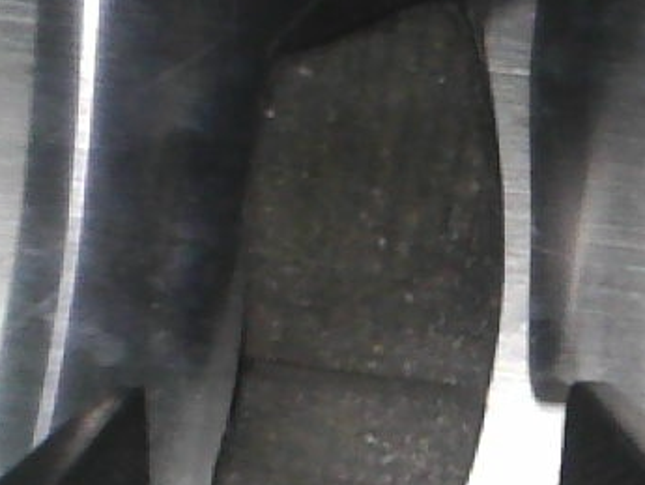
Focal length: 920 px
Q: Camera-to-pixel [49, 186] range? [centimetres]
A: about 14.5 centimetres
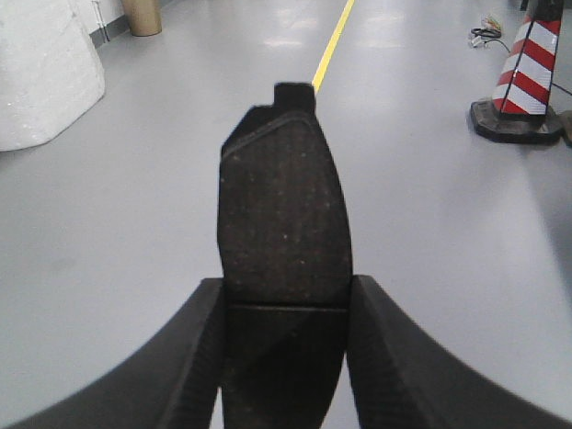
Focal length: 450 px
Q: Camera-to-pixel [546, 357] range? [centimetres]
A: about 124.4 centimetres
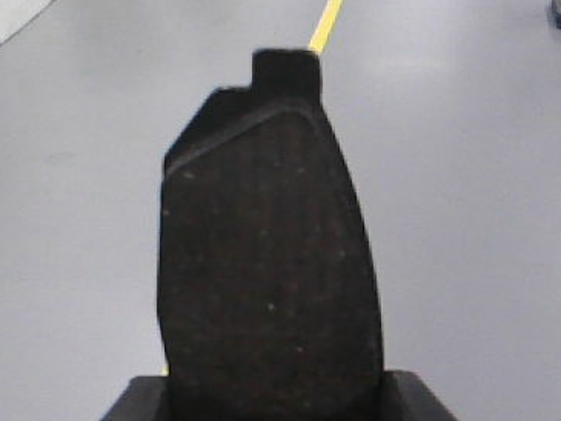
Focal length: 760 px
Q: Camera-to-pixel [235, 349] range? [centimetres]
A: about 12.5 centimetres
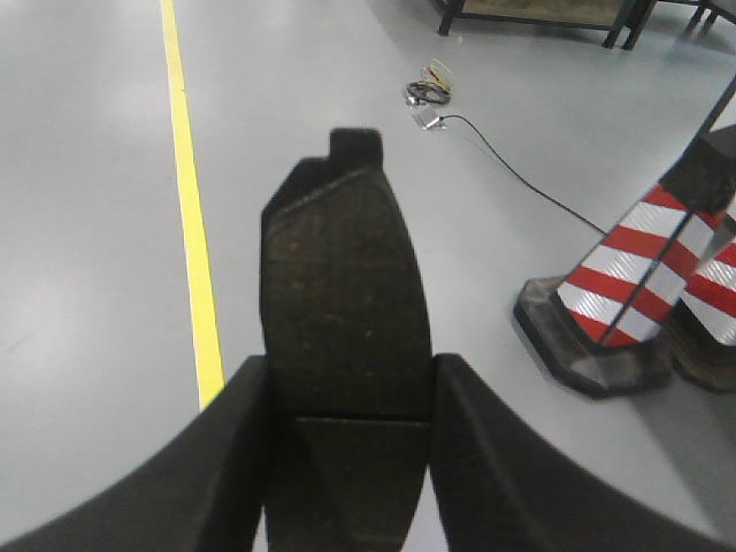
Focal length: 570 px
Q: Camera-to-pixel [694, 266] range? [centimetres]
A: about 133.4 centimetres
